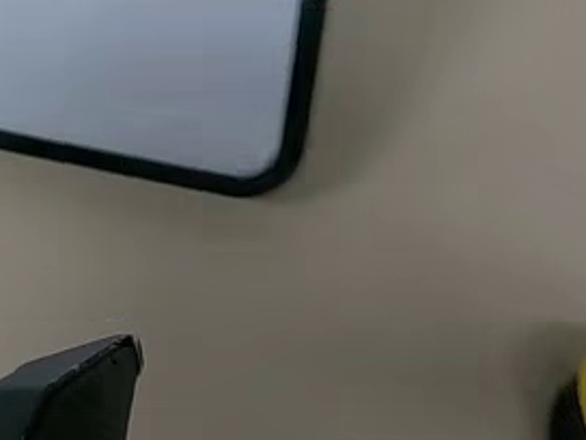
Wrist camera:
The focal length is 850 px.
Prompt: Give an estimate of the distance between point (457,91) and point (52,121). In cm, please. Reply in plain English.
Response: In the real scene, point (457,91) and point (52,121) are separated by 8.5 cm, point to point.

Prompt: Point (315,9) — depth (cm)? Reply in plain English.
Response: The range from the camera to point (315,9) is 16.1 cm.

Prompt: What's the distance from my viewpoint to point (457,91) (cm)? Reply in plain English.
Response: From the lens, point (457,91) is about 17.1 cm away.

